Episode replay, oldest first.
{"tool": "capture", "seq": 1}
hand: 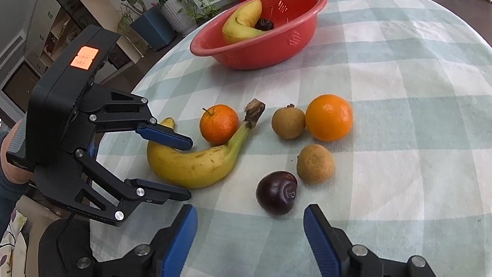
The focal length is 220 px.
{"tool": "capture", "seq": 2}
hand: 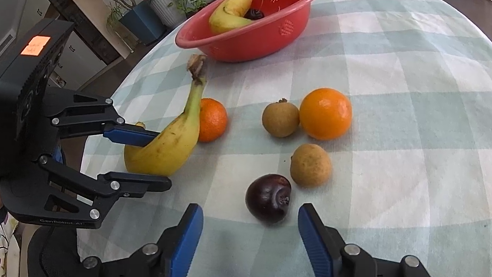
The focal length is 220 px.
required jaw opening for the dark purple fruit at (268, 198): 1.1 in
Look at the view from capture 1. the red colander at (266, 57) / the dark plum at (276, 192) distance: 6.3 in
